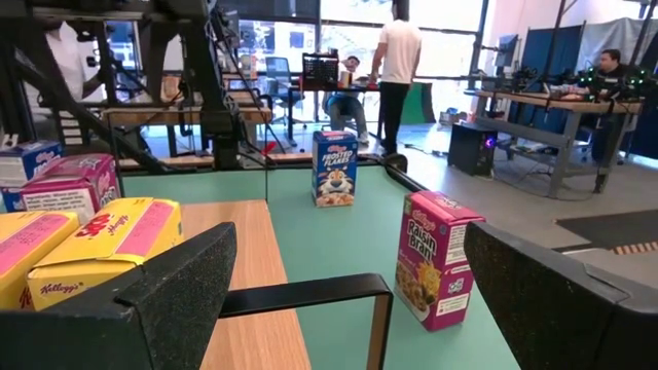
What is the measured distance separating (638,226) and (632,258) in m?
0.694

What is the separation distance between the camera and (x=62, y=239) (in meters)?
0.165

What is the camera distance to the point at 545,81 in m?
3.535

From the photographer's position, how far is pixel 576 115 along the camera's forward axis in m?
3.141

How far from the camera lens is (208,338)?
0.089m

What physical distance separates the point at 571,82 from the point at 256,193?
4.022 metres

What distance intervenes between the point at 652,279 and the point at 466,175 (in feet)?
6.015

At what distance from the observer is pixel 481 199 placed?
306.4 centimetres

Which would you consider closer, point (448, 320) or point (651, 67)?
point (448, 320)

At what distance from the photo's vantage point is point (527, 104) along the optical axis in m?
3.669

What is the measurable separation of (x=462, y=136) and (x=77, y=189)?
3762 millimetres

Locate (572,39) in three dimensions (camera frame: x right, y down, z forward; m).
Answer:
(2.982, -1.759, 4.021)

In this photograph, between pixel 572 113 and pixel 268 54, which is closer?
pixel 572 113

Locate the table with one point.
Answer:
(350, 307)

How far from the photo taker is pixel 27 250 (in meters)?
0.146

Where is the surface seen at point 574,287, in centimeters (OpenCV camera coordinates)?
(5.0, 2.1, 6.6)

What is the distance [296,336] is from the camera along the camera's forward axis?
251 mm
